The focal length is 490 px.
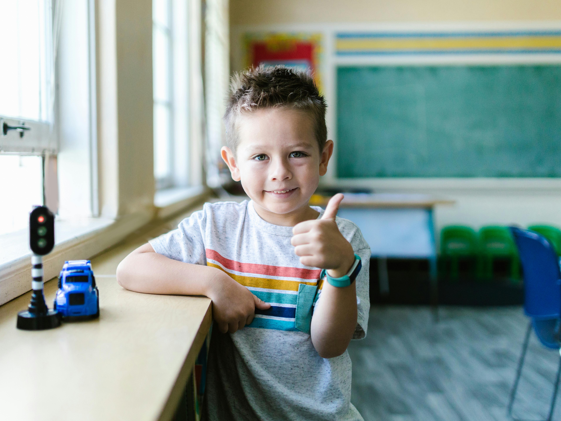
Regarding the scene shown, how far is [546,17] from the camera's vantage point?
193 inches

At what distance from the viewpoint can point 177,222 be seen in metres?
1.95

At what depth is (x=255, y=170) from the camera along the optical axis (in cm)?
96

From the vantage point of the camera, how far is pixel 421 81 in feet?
16.2

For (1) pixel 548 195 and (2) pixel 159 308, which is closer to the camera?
(2) pixel 159 308

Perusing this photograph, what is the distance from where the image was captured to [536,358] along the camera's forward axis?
2781 millimetres

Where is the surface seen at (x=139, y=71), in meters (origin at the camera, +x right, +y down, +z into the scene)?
(-0.47, -0.46, 1.62)

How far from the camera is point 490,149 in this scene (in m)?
4.97

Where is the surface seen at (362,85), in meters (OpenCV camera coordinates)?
(0.82, -1.25, 4.95)

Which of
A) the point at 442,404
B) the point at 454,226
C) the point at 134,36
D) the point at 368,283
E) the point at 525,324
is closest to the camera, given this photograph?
the point at 368,283

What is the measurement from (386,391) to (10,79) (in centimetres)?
202

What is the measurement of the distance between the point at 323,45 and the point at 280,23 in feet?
1.61

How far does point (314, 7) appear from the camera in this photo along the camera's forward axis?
493 cm

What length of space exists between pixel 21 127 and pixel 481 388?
2.28 meters

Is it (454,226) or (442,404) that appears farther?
(454,226)

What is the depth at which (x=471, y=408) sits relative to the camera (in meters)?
2.19

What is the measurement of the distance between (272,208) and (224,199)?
2.39 meters

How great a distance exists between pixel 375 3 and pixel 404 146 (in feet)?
4.76

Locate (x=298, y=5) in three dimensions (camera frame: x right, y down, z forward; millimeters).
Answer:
(175, -2059, 4933)

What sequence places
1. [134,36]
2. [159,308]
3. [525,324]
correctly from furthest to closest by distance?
1. [525,324]
2. [134,36]
3. [159,308]

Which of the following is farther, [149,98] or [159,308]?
[149,98]

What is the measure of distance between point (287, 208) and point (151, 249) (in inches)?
11.1

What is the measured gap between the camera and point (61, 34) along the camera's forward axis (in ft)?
4.36
